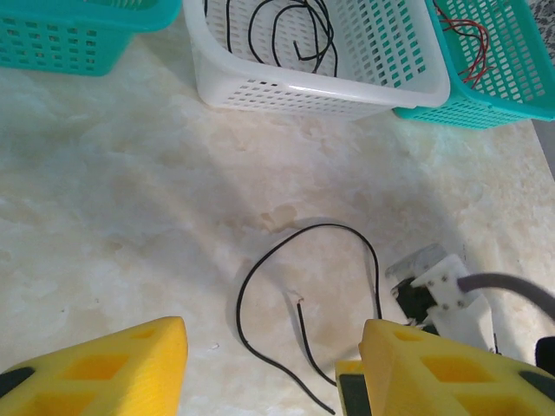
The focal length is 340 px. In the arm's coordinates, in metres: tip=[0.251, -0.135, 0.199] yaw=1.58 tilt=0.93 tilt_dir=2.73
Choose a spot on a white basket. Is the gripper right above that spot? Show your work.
White basket: pixel (392, 65)
Where the gripper would land: (151, 337)
Offset right in the picture ≈ 0.209 m
Offset up in the picture ≈ 0.285 m
Picture right, in the arm's axes = (cos(yaw), sin(yaw)) = (cos(1.58), sin(1.58)) = (-0.009, 1.000)
Picture up, in the arm's axes = (-sin(yaw), cos(yaw)) = (-1.000, -0.009)
Move = offset right × picture right + offset up × picture up = 0.209 × (-0.009, 1.000) + 0.285 × (-1.000, -0.009) = (-0.287, 0.206) m
Goal = tip + move = (0.251, -0.135) + (-0.287, 0.206) = (-0.036, 0.071) m
Length of the move = √((-0.287)² + 0.206²) = 0.353 m
Lined up (within 0.02 m)? 0.353 ≥ 0.02, so no
